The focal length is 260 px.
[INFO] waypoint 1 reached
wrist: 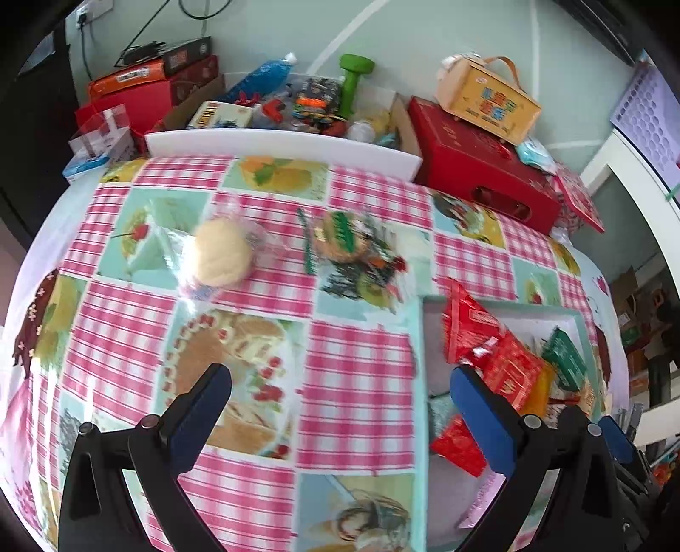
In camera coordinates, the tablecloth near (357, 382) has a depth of 20.6cm.
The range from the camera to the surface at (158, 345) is 18.2cm.
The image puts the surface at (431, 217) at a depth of 29.5cm.
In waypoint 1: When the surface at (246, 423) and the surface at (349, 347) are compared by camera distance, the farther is the surface at (349, 347).
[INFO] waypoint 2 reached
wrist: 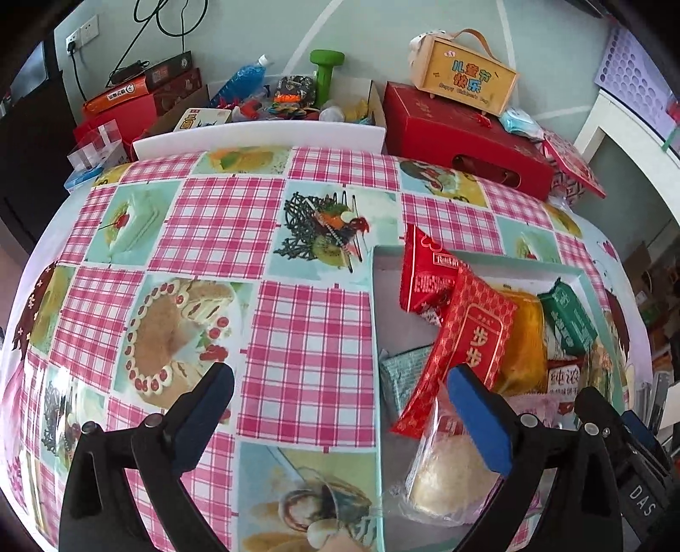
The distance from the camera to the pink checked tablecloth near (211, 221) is 23.7cm.
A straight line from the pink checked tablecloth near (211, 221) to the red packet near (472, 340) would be 25.3cm long.
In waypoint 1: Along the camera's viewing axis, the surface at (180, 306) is 20.2cm out.
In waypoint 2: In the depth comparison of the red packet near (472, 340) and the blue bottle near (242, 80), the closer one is the red packet.
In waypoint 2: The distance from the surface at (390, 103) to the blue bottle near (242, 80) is 31.9cm.
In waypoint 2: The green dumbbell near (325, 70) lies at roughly 40.5cm from the camera.
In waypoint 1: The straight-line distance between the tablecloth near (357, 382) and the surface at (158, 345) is 17.4cm.
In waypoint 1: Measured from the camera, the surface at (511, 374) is 17.4cm away.
